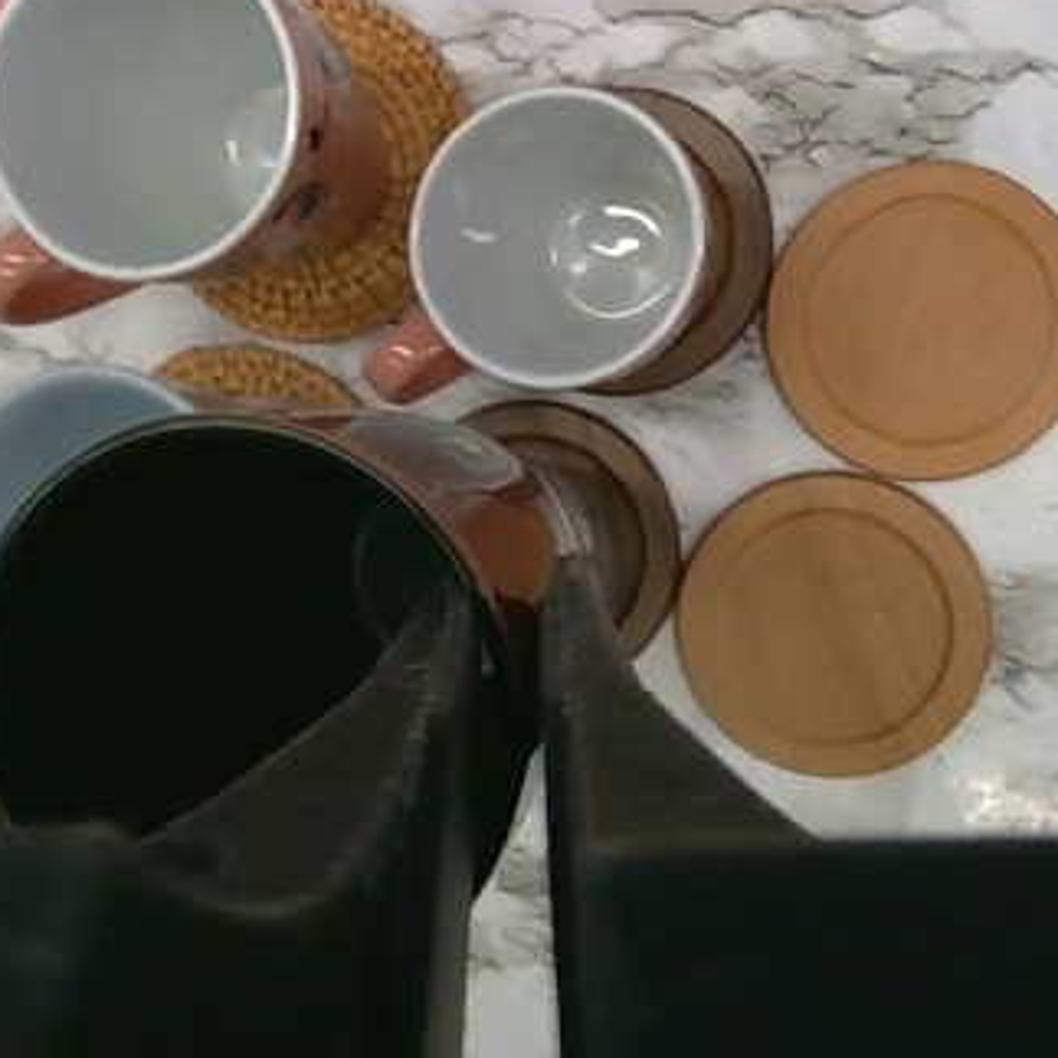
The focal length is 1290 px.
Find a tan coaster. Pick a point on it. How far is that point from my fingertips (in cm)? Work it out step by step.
Where the fingertips would meet: pixel (516, 606), depth ≈ 14.9 cm
Tan coaster: pixel (928, 329), depth ≈ 36.3 cm
Ahead = object depth - fingertip depth = 36.3 - 14.9 = 21.4 cm
Right of the fingertips ≈ 10.7 cm
Down from the fingertips ≈ -5.0 cm
Straight-line distance = √(ahead² + right² + down²) = √(21.4² + 10.7² + (-5.0)²) = 24.4 cm
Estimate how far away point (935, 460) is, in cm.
36.5
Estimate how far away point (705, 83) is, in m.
0.377
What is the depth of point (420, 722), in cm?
9.9
